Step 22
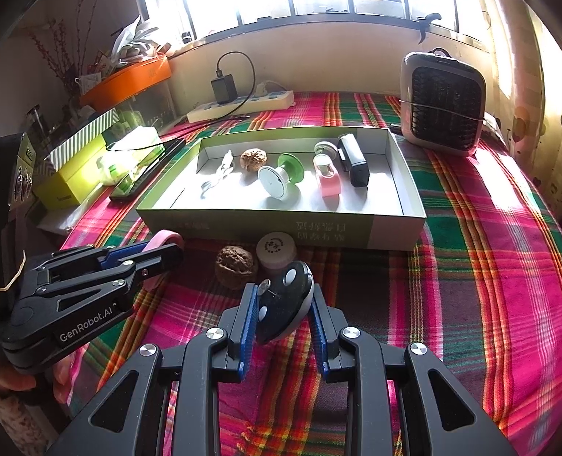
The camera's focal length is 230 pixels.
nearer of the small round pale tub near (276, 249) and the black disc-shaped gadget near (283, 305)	The black disc-shaped gadget
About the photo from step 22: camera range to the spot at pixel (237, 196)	226 mm
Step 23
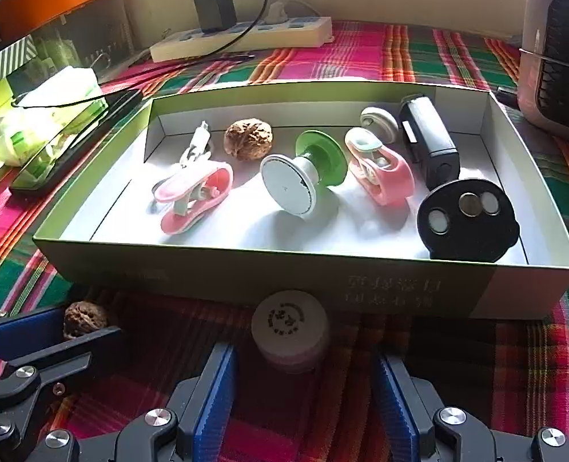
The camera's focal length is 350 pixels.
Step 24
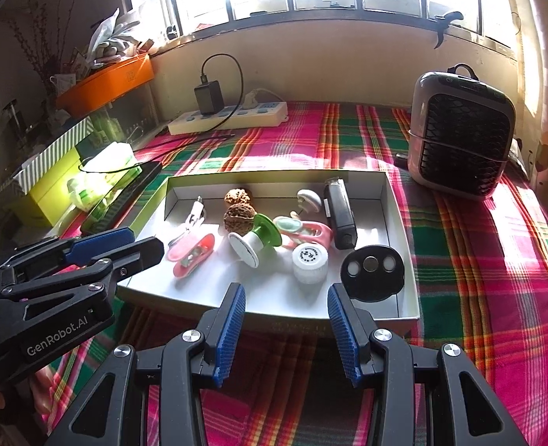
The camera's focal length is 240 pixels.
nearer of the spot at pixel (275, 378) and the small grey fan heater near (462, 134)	The spot at pixel (275, 378)
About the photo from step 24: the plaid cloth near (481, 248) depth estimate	168 mm
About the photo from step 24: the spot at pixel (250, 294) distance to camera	180 mm
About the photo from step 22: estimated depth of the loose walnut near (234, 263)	140 mm
